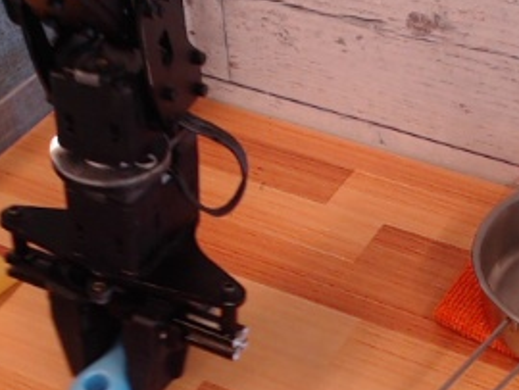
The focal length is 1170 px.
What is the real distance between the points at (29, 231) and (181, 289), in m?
0.07
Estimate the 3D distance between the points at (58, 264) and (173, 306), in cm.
5.0
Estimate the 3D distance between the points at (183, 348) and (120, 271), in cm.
5.3
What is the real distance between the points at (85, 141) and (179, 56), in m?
0.04
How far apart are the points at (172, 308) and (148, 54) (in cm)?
10.2
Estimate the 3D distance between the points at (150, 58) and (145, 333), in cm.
10.9
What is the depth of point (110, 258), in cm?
42.0
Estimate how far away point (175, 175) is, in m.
0.42
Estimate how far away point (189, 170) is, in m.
0.43
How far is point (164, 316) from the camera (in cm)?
42.9
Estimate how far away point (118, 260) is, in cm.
41.9
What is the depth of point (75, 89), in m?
0.38
